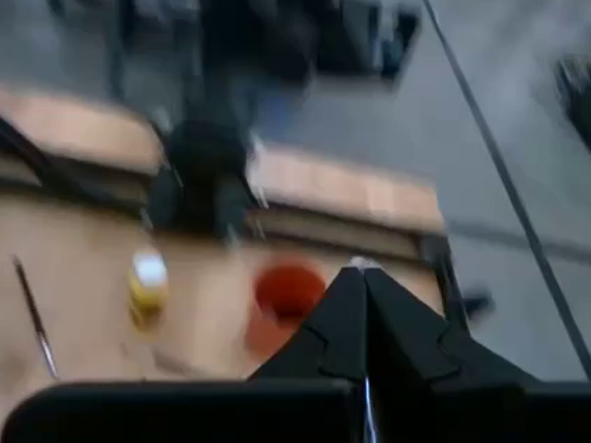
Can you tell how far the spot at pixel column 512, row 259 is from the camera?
204.1 centimeters
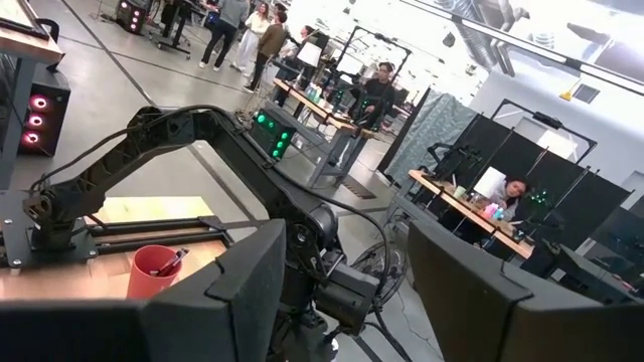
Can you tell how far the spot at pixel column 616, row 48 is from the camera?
389.2 centimeters
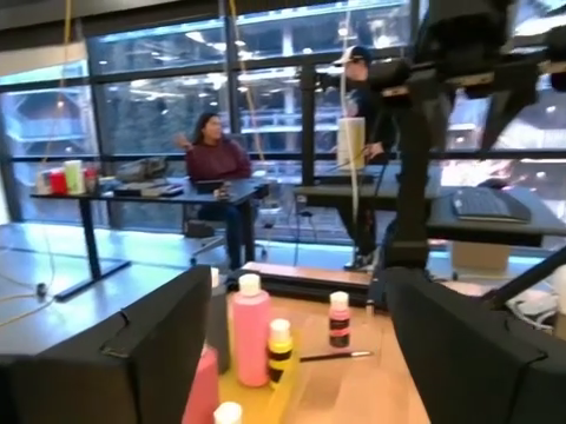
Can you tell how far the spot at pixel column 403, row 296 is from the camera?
9.7 centimeters
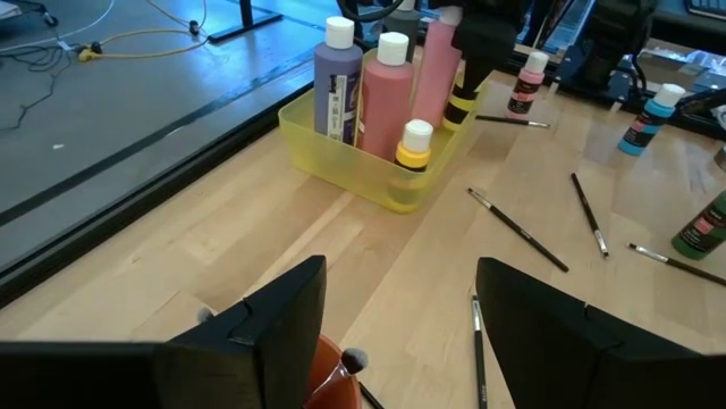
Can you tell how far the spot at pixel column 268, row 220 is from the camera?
38.2 centimeters
